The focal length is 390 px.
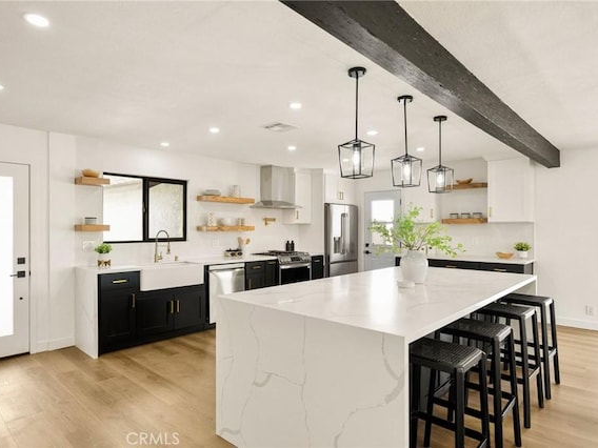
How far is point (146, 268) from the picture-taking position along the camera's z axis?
4472 millimetres

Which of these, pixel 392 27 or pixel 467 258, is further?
pixel 467 258

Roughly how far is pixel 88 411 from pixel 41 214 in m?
2.44

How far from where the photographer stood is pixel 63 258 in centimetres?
436

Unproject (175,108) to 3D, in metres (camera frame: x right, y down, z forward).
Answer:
(-1.11, -1.03, 3.44)

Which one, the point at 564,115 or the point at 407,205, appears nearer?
the point at 564,115

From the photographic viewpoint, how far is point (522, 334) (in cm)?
297

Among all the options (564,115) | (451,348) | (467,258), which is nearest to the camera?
(451,348)

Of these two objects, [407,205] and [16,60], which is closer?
[16,60]

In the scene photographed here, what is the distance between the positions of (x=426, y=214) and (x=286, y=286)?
4233 millimetres

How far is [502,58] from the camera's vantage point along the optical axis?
8.08 feet

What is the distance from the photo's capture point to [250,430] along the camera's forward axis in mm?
2321

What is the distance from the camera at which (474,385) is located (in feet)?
8.67

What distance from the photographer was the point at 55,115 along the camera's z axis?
361cm

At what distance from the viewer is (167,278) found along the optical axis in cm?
462

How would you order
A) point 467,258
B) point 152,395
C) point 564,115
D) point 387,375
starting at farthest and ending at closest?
point 467,258
point 564,115
point 152,395
point 387,375

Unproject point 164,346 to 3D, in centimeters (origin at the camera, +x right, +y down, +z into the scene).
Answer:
(-155, 142, 444)

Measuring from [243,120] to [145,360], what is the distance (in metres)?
2.65

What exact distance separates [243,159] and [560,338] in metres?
4.85

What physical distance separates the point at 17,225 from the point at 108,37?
9.69 feet

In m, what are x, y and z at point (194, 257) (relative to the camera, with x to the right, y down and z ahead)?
(-1.53, 0.48, 5.63)

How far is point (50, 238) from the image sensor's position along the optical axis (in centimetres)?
425

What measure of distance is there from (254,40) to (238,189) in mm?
3936
